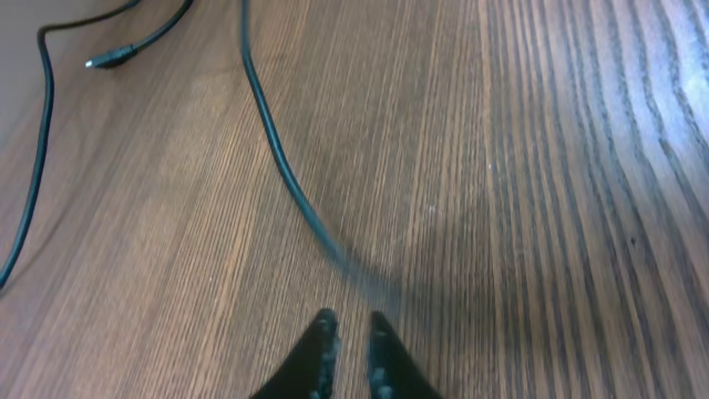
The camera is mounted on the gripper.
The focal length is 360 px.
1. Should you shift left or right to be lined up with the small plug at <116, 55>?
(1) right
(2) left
2
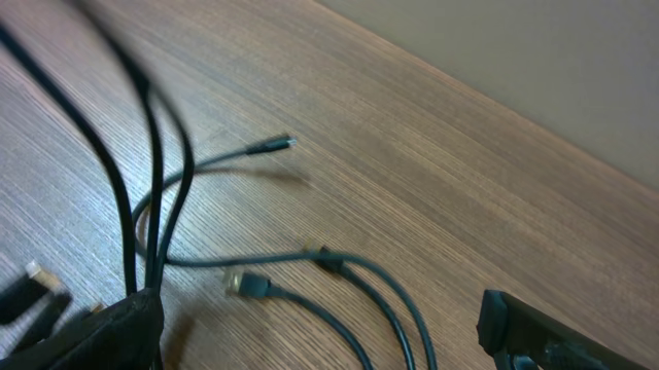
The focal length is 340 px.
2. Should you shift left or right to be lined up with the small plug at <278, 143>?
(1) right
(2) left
2
